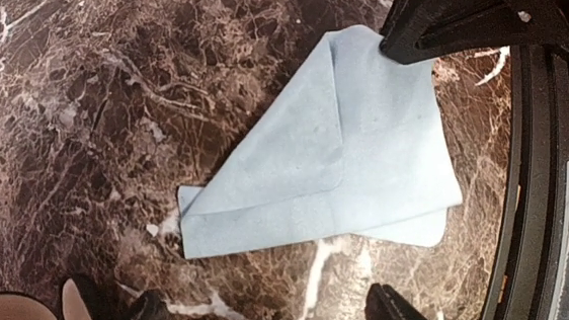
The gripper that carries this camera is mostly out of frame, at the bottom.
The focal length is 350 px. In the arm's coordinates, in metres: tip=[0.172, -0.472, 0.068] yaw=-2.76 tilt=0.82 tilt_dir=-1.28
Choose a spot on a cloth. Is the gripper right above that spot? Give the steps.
Cloth: pixel (346, 156)
Going straight down, the gripper lands at: (256, 290)
Error right in the picture: about 0.044 m
Error up in the picture: about 0.062 m
Picture right, in the arm's axes = (cos(yaw), sin(yaw)) = (cos(-2.76), sin(-2.76)) = (-0.928, -0.372)
Picture up, in the arm's axes = (-sin(yaw), cos(yaw)) = (0.372, -0.928)
Move = error right * picture right + error up * picture up = 0.044 * (-0.928, -0.372) + 0.062 * (0.372, -0.928) = (-0.018, -0.074) m
Goal = tip + move = (0.172, -0.472) + (-0.018, -0.074) = (0.154, -0.546) m
Length of the move = sqrt((-0.018)^2 + (-0.074)^2) = 0.076 m
Lined up (within 0.02 m)? 0.076 >= 0.02, so no
